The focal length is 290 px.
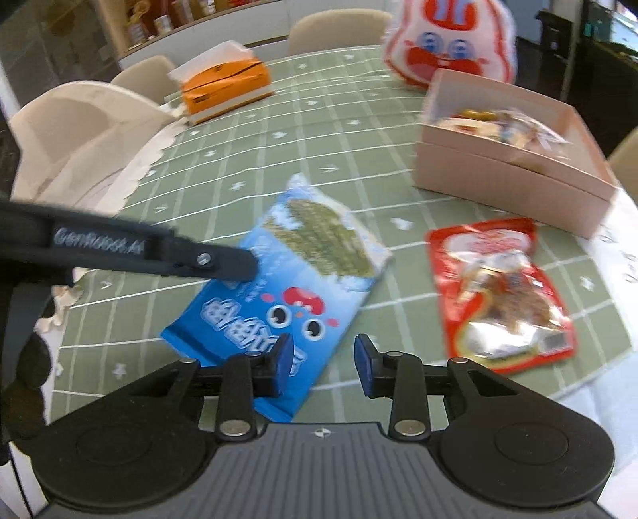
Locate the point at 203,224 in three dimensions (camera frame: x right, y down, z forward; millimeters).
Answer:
(-117, -45, 277)

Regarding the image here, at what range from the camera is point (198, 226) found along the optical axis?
27.7 centimetres

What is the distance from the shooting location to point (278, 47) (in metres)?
1.03

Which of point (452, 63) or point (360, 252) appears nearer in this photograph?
point (360, 252)

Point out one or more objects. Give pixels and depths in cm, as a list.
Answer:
- orange tissue box [223,88]: 41.4 cm
- pink cardboard box [514,176]: 20.4 cm
- cream scalloped paper cover [80,144]: 40.3 cm
- red snack packet [503,288]: 17.5 cm
- red-and-white rabbit-face bag [451,44]: 31.3 cm

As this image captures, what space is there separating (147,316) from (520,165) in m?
0.34

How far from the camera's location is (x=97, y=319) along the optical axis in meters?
0.23

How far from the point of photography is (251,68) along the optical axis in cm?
41.9

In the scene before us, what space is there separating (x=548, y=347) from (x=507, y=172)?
0.14m

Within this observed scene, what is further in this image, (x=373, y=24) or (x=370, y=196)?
(x=373, y=24)

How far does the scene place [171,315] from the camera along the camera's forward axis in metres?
0.22

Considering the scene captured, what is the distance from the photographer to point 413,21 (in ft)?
1.04

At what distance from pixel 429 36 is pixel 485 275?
0.38m

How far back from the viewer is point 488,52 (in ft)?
0.98

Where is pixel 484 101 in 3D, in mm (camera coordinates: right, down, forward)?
(212, -220, 302)

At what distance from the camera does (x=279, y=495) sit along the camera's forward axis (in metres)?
0.04

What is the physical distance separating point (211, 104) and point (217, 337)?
43.6 centimetres
